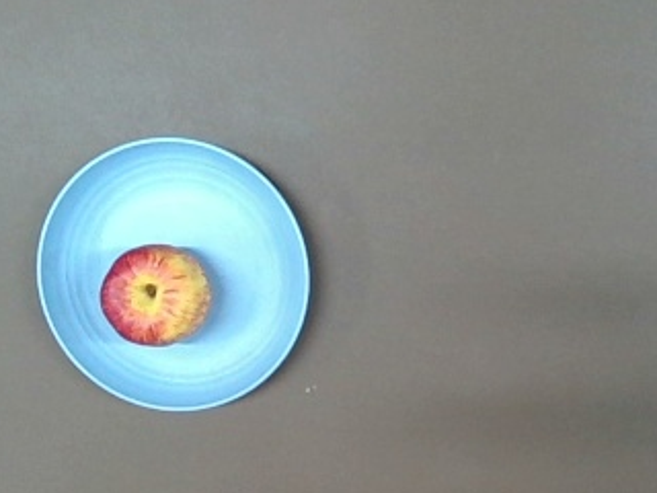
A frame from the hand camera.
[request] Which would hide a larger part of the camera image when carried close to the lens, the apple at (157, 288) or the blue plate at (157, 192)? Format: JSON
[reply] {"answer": "the blue plate"}
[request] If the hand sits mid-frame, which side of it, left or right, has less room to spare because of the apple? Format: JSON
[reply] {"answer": "left"}
